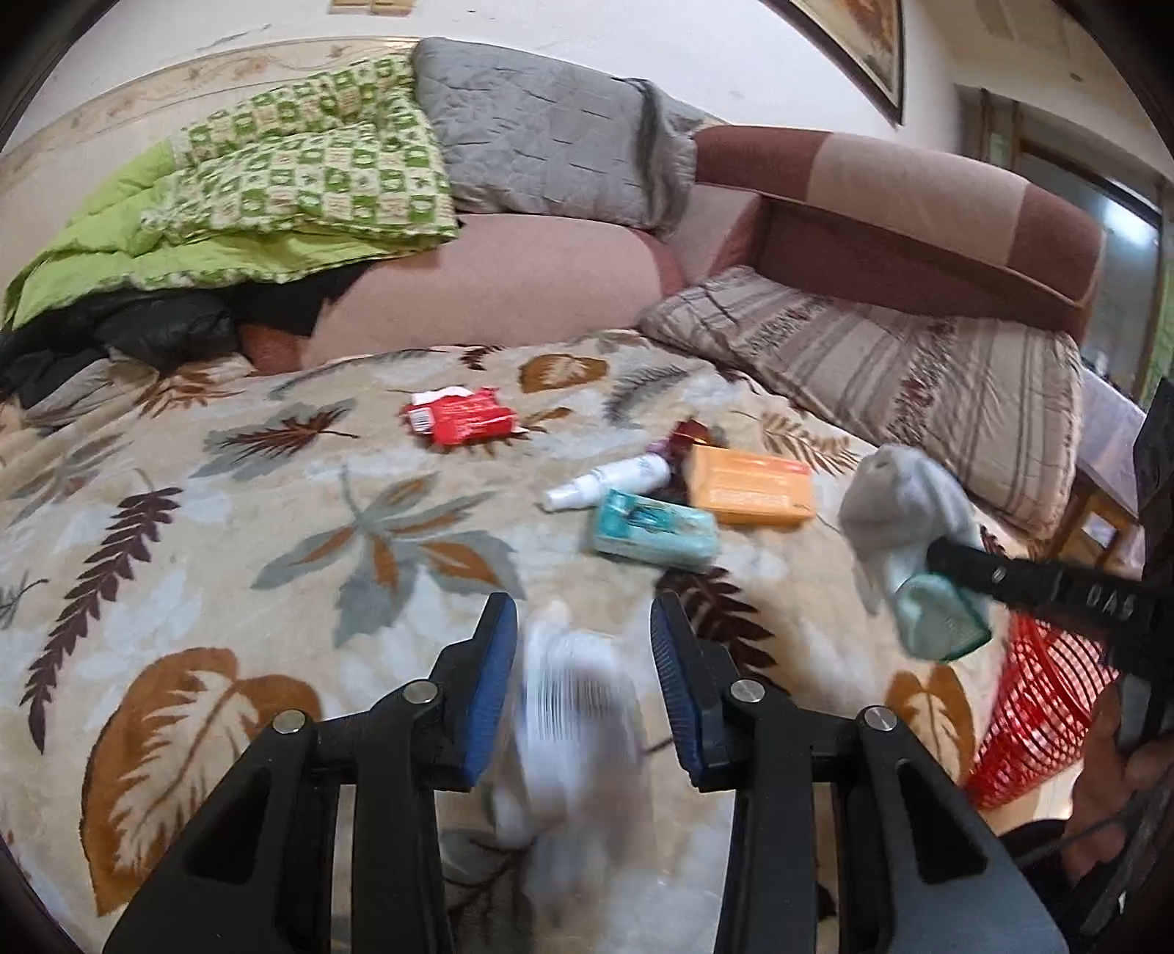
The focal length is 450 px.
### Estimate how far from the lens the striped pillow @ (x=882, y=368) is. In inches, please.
Close to 21.6 inches.

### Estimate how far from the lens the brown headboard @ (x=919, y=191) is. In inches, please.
Close to 19.1 inches.

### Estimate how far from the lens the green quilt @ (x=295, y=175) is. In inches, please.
Close to 15.2 inches.

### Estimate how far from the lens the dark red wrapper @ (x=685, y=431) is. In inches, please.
Close to 13.3 inches.

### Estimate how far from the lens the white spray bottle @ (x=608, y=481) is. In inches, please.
Close to 12.5 inches.

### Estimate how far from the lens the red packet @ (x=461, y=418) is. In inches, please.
Close to 13.7 inches.

